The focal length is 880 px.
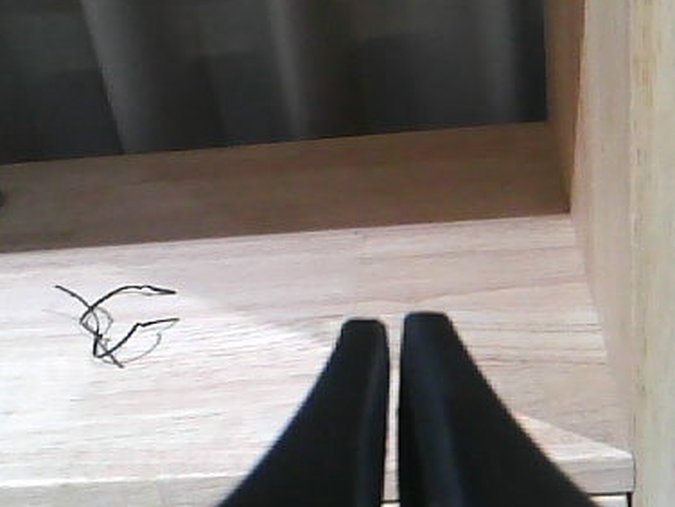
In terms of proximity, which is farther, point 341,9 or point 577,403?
point 341,9

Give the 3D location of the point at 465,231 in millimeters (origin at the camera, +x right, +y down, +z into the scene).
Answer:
(70, -12, 483)

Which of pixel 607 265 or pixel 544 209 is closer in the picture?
pixel 607 265

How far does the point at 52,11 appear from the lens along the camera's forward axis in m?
0.67

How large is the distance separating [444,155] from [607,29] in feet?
0.91

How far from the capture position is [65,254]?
526 mm

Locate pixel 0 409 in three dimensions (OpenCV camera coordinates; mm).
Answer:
(-148, 68, 417)

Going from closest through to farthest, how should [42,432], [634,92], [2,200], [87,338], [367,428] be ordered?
[367,428] < [634,92] < [42,432] < [87,338] < [2,200]

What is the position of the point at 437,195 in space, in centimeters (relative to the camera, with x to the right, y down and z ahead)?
(6.0, -3.4, 52.6)

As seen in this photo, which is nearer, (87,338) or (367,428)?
(367,428)

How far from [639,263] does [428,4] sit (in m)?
0.40

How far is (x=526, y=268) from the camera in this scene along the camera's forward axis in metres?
0.45

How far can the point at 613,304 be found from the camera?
0.35 meters

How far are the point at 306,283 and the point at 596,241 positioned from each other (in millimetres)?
153

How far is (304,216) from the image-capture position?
52.3cm

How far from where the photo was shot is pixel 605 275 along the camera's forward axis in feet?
1.18

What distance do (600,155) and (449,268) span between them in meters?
0.12

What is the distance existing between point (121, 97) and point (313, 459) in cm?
62.9

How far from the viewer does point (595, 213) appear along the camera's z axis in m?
0.38

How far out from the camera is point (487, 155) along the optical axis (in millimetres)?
571

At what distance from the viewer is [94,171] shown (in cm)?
64.0

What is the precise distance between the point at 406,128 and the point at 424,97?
0.03m

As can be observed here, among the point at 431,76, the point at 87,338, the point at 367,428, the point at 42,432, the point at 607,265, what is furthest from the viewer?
the point at 431,76
